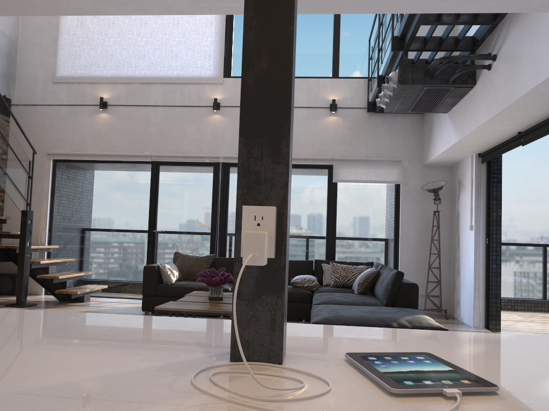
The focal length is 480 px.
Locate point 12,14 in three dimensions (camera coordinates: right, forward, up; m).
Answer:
(-1.55, 2.81, 1.18)

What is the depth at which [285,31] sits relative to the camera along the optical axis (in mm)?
925

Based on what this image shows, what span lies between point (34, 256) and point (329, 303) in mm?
4385

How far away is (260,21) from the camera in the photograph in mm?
931

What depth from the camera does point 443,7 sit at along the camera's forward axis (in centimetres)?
256

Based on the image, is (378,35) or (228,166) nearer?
(378,35)

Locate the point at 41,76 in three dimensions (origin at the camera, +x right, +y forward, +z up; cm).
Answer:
(-357, 726, 208)

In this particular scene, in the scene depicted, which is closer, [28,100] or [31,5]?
[31,5]

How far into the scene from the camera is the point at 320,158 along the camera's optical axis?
22.2 ft

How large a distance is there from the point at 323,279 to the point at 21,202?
3966 millimetres

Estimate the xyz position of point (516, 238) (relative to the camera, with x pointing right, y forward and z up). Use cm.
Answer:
(2014, 3955, -213)

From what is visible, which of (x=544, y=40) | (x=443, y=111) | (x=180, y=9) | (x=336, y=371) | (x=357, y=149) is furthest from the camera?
(x=357, y=149)

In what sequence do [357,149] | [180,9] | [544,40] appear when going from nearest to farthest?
[180,9]
[544,40]
[357,149]

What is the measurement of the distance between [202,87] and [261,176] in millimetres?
6453

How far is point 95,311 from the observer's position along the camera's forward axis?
18.8 feet

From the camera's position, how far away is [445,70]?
4.51m

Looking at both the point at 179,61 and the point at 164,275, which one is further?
the point at 179,61

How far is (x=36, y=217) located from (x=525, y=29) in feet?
21.9

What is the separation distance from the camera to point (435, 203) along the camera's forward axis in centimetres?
663

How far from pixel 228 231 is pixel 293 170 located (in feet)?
4.30

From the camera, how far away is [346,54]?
22.8 ft

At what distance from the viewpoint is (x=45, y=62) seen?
23.8 ft

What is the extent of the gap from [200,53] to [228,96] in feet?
2.56
